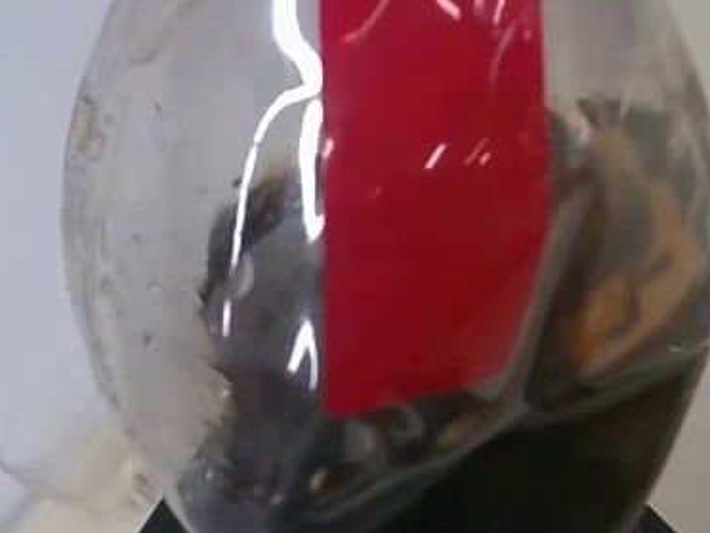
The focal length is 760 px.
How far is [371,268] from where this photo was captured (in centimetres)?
6.1

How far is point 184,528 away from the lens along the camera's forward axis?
0.067 meters

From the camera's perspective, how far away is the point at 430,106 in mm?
72

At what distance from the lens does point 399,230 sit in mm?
63

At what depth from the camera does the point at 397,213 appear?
64 millimetres
